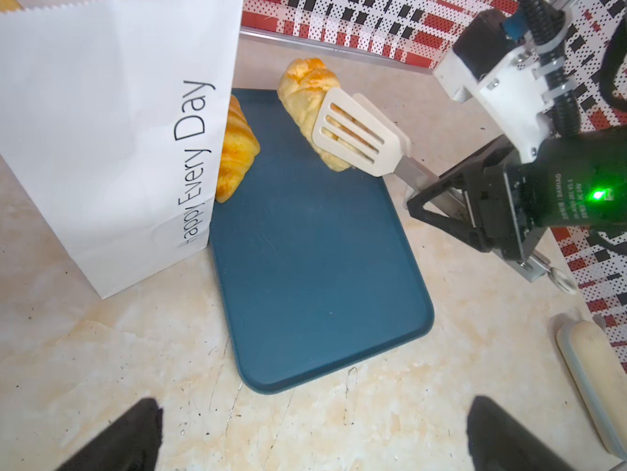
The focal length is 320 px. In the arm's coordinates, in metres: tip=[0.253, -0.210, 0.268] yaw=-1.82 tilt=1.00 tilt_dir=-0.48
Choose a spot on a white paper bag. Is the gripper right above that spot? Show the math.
White paper bag: at (93, 81)
Where the gripper would land: (223, 419)
Gap right in the picture ≈ -0.091 m
Gap up in the picture ≈ 0.116 m
Picture right, in the arm's axes = (cos(yaw), sin(yaw)) = (cos(-1.82), sin(-1.82)) = (-0.247, -0.969)
Picture up, in the arm's axes = (-sin(yaw), cos(yaw)) = (0.969, -0.247)
Move = gap right × picture right + gap up × picture up = -0.091 × (-0.247, -0.969) + 0.116 × (0.969, -0.247) = (0.135, 0.060) m
Target = tip + move = (0.253, -0.210) + (0.135, 0.060) = (0.388, -0.150) m
Length of the move = √(0.135² + 0.060²) = 0.148 m
Lined up (within 0.02 m)? 0.148 ≥ 0.02, so no
